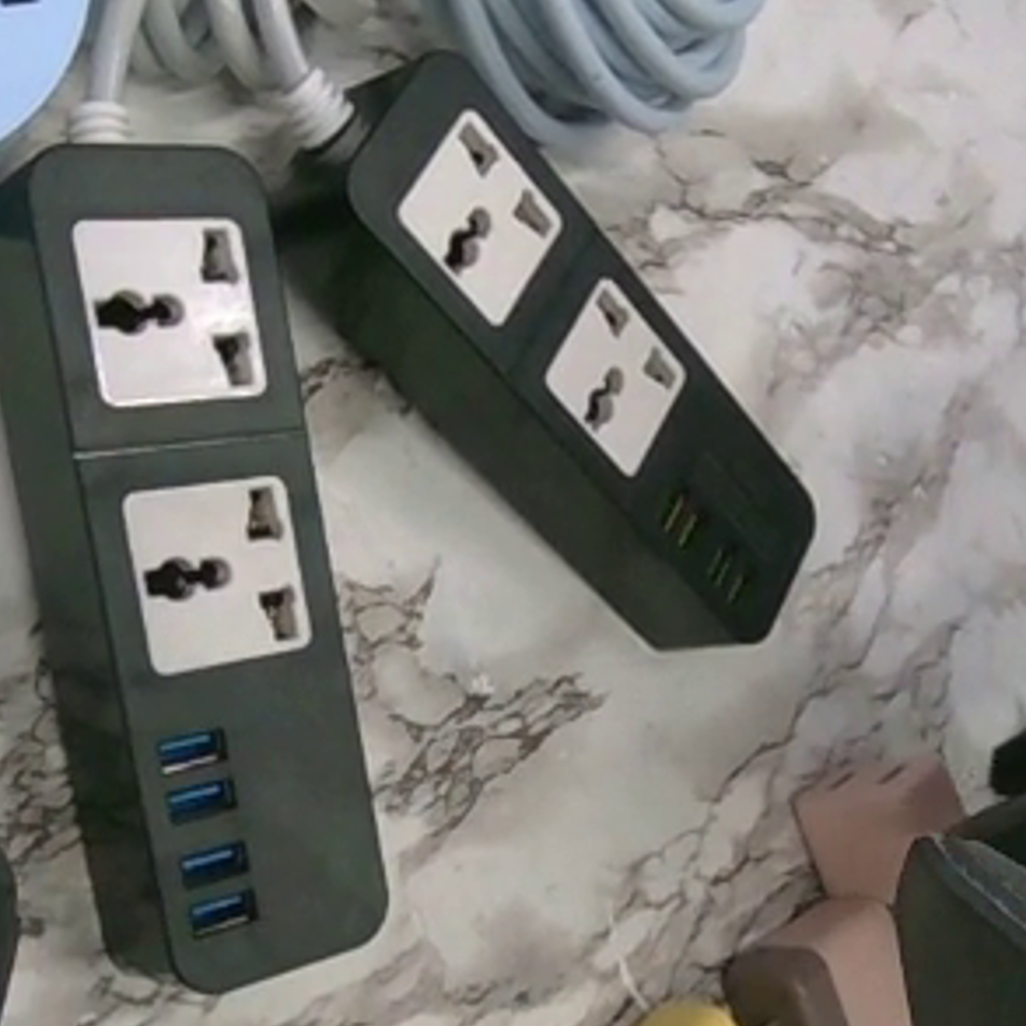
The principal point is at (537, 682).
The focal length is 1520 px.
Give the 3D coordinates of the black power strip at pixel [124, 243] relative to the camera origin, in mm, with the axis convention x right, y down, z forward.
Answer: (-76, -80, 277)
